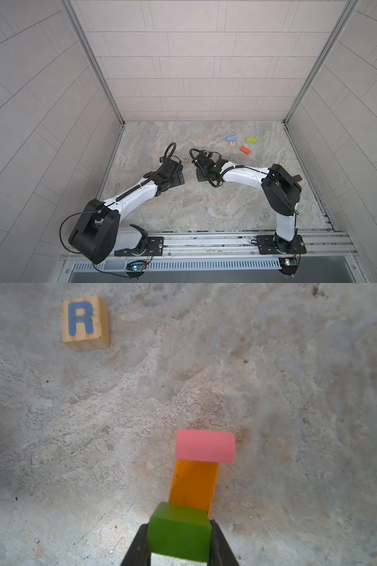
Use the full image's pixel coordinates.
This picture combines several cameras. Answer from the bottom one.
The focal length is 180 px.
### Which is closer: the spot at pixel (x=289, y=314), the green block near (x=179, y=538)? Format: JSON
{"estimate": "green block near (x=179, y=538)"}

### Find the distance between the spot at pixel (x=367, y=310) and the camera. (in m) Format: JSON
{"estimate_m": 0.141}

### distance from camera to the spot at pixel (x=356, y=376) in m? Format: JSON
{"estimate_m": 0.137}

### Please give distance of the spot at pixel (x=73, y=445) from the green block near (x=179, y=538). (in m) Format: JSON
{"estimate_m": 0.110}

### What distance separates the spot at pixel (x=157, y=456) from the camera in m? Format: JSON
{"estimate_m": 0.136}

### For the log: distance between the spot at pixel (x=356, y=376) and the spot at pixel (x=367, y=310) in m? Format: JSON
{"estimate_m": 0.046}

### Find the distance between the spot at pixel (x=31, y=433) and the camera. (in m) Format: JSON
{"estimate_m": 0.139}

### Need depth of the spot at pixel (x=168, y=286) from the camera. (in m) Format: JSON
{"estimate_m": 0.145}

